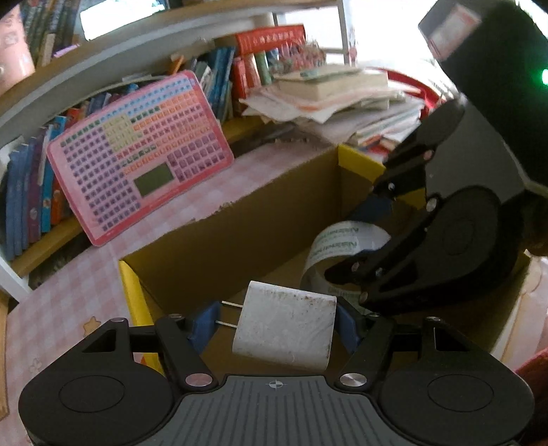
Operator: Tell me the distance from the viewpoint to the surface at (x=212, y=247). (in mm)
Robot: 224 mm, roughly.
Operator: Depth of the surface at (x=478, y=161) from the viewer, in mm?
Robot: The surface at (x=478, y=161) sits about 91 mm away.
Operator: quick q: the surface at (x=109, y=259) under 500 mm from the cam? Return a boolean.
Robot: true
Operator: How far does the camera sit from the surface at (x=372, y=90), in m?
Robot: That's 0.455 m.
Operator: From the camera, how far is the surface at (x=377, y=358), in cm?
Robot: That's 6.5 cm.
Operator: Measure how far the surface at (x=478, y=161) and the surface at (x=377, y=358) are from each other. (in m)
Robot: Approximately 0.096 m.
